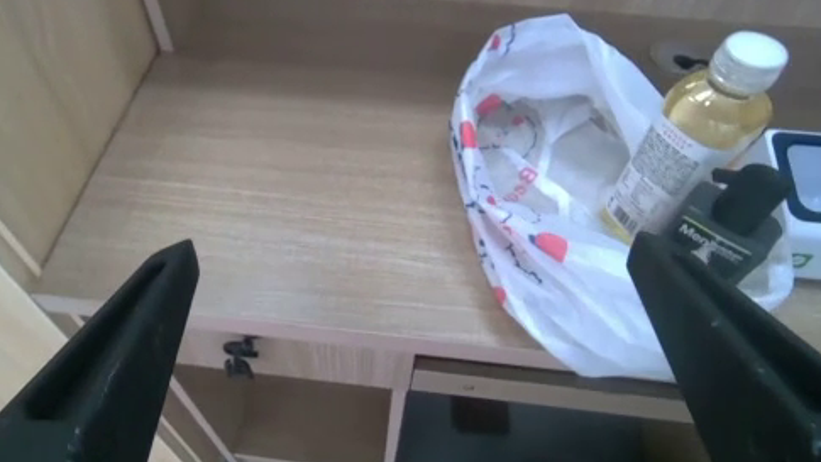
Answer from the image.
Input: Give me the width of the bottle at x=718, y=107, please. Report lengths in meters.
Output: ~0.058 m.
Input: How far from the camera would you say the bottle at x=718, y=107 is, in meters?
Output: ~0.362 m.
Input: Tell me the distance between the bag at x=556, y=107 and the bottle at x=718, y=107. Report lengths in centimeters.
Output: ~20.6 cm.
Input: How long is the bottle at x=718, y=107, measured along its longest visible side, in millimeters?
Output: ~176 mm.
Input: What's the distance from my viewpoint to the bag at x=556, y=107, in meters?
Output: ~0.556 m.
